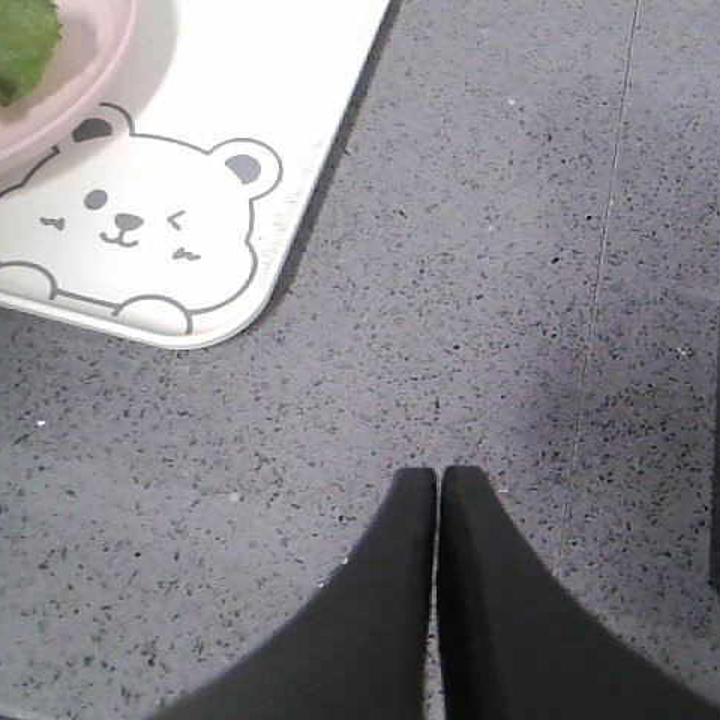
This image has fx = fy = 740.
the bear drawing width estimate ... 10.5 centimeters.
